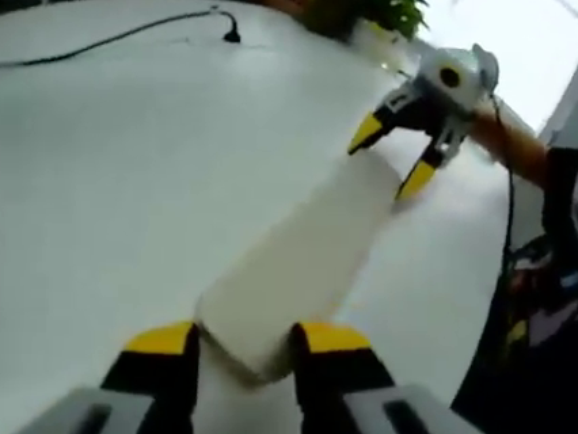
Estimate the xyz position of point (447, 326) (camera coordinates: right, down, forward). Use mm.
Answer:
(140, 95, 207)

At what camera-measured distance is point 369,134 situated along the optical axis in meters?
0.28

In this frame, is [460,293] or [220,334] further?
[460,293]

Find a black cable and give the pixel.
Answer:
(78, 50)

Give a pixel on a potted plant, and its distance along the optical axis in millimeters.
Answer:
(387, 6), 754 millimeters

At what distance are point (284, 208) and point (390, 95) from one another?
0.18 meters

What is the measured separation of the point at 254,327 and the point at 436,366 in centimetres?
15.7

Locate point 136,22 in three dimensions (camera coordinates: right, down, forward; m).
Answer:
(-0.310, -0.414, 0.433)

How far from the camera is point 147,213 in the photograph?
0.566 feet

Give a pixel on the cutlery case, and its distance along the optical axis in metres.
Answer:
(301, 267), 0.156 metres

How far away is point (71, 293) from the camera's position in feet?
0.39

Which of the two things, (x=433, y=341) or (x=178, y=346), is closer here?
(x=178, y=346)

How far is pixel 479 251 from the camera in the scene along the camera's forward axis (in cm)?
30.4

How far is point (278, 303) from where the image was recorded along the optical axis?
0.445ft

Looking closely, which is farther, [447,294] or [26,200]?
[447,294]

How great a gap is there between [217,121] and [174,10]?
1.977 feet

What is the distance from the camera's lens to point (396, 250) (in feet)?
0.80

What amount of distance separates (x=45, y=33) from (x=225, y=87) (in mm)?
424

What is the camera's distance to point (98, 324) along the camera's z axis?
0.12 meters

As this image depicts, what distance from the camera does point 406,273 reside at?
0.23 m
